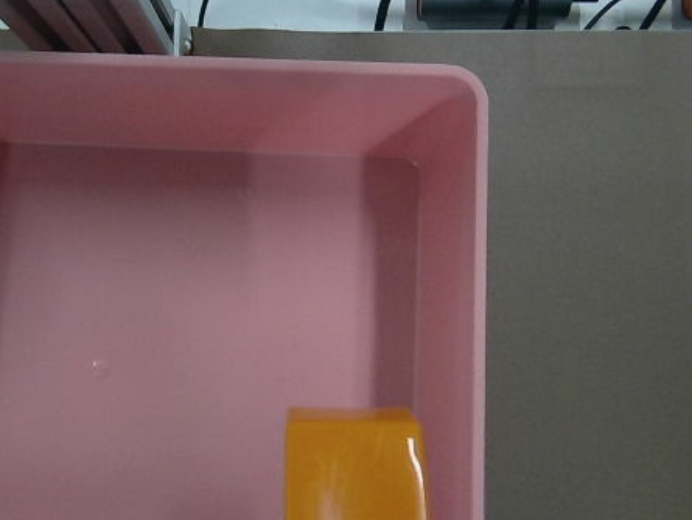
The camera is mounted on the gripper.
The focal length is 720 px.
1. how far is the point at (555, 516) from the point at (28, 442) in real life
24.8 centimeters.
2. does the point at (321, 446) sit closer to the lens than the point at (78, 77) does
Yes.
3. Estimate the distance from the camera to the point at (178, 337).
34.5 centimeters.
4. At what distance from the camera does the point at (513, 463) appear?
34.6 centimeters.
